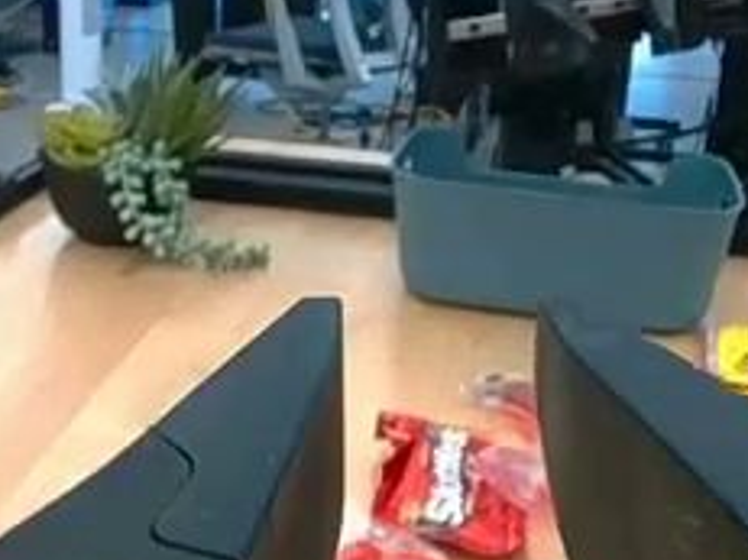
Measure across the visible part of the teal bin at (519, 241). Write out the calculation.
True size ≈ 18.5 cm
Edge pixels: (397, 212), (725, 247)
Apparent size = sqrt((725 - 397)^2 + (247 - 212)^2) = 330 px
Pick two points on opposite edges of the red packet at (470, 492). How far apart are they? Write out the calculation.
True size ≈ 5.6 cm
Edge pixels: (385, 471), (520, 505)
Apparent size = sqrt((520 - 385)^2 + (505 - 471)^2) = 139 px
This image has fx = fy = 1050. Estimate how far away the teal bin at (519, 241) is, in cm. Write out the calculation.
Distance = focal length * true size / apparent size = 1050 * 18.5 / 330 = 58.9 cm
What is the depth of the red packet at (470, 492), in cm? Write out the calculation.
Distance = focal length * true size / apparent size = 1050 * 5.6 / 139 = 42.3 cm
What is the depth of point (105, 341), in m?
0.56
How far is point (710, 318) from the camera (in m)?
0.63
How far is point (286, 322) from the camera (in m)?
0.10
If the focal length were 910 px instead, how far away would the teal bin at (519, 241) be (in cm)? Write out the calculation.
Distance = focal length * true size / apparent size = 910 * 18.5 / 330 = 51.0 cm
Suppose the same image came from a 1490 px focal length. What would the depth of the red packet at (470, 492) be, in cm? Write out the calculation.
Distance = focal length * true size / apparent size = 1490 * 5.6 / 139 = 60.0 cm
